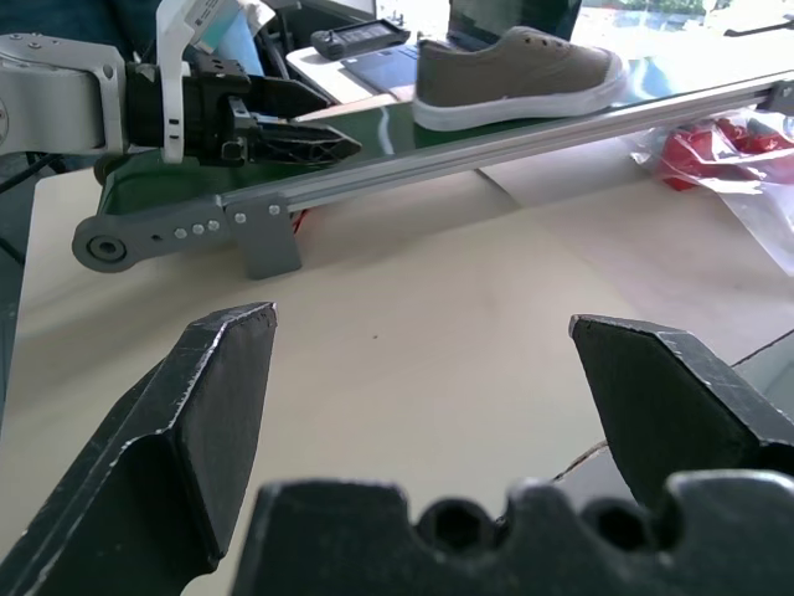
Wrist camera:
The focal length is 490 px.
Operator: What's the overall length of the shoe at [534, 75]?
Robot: 15.5 centimetres.
